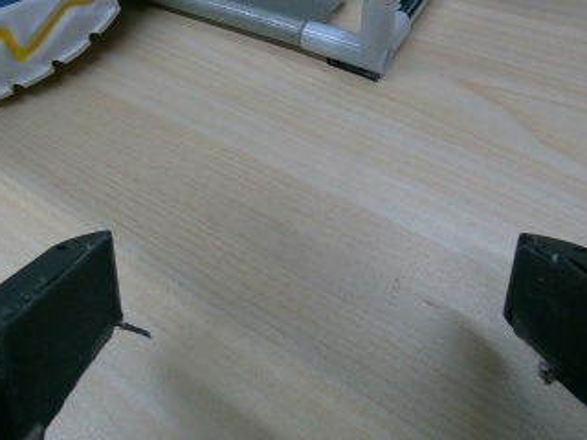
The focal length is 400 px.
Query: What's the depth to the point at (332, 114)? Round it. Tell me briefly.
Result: Looks like 6 inches.
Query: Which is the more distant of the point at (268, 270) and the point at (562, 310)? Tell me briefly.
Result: The point at (268, 270) sits farther back.
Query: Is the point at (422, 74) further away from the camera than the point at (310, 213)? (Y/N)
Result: Y
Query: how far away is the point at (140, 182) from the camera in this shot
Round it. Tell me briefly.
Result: It's roughly 5 inches from the lens.
